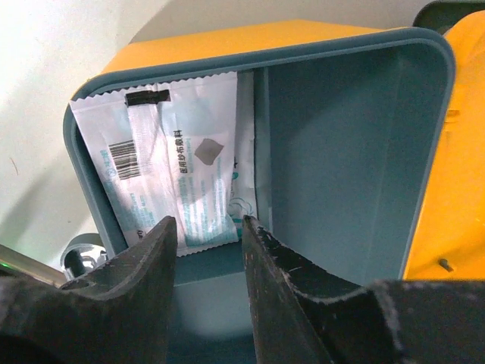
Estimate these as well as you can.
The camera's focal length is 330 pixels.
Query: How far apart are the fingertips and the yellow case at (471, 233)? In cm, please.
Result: approximately 26.3 cm
